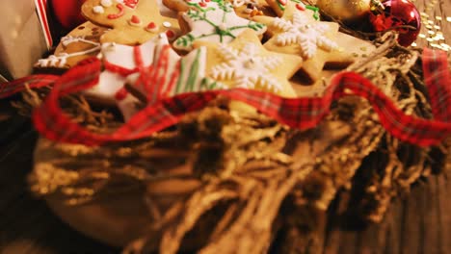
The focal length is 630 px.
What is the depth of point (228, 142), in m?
0.38
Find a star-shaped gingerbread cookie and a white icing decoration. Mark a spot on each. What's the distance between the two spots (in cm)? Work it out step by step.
Star-shaped gingerbread cookie: at (251, 65), depth ≈ 44.2 cm
White icing decoration: at (247, 68), depth ≈ 44.2 cm
Gap across the image ≈ 0.3 cm
Depth gap = 44.2 − 44.2 = 0.0 cm
Straight-line distance = √(gap across the image² + depth gap²) = √(0.3² + 0.0²) = 0.3 cm
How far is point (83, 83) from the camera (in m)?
0.42
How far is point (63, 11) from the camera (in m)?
0.55
